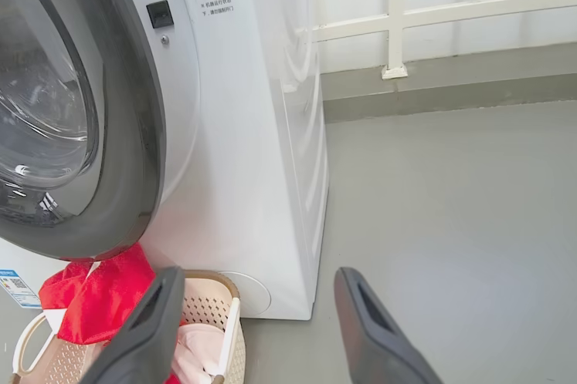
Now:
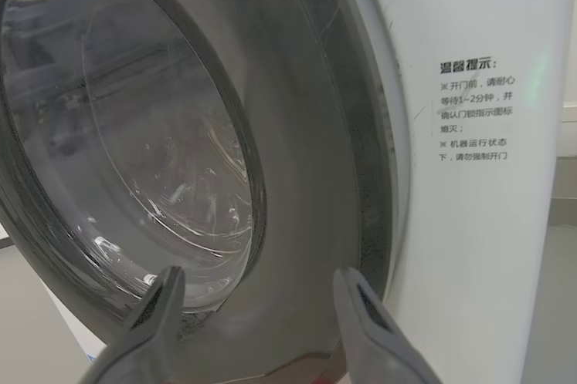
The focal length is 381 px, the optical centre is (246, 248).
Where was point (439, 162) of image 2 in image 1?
[203, 16]
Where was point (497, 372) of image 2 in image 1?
[268, 151]
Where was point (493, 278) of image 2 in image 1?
[248, 87]
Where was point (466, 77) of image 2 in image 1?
out of view
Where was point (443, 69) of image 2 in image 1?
out of view
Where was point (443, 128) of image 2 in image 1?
out of view
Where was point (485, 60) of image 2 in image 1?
out of view
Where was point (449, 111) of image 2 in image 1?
out of view
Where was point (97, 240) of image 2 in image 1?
out of view
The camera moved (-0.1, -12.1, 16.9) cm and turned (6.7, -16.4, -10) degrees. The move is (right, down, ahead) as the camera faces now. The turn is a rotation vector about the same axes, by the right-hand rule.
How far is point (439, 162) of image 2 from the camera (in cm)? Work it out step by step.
Same point in image 1: (203, 16)
Lens distortion: small
Corrected for the turn = (203, 16) rotated by (-6.7, 16.4, 10) degrees = (348, 74)
Disparity in x = 348 - 439 = -91 px
Pixels from centre = 348 - 246 = 102 px
Depth = (focal length * move right - pixels from centre * move ahead) / disparity = (381 * (-0.1) - 102 * 16.9) / (-91) = (-38.1 - 1723.8) / (-91) = -1761.9 / (-91) = 19.4 cm
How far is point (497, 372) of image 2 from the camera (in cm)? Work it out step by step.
Same point in image 1: (268, 151)
Lens distortion: small
Corrected for the turn = (268, 151) rotated by (-6.7, 16.4, 10) degrees = (394, 208)
Disparity in y = 208 - 372 = -164 px
Pixels from centre = 208 - 248 = -40 px
Depth = (focal length * move down - pixels from centre * move ahead) / disparity = (381 * (-12.1) - (-40) * 16.9) / (-164) = (-4610.1 - (-676)) / (-164) = -3934.1 / (-164) = 24.0 cm
